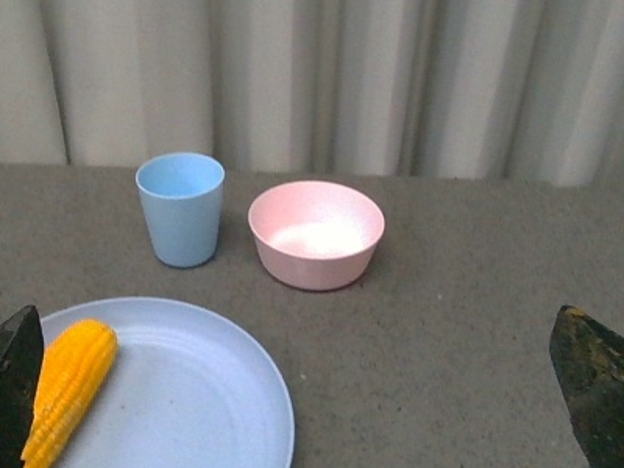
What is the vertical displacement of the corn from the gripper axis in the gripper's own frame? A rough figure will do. Down 24 centimetres
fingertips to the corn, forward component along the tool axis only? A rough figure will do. 22 centimetres
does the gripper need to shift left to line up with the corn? Yes
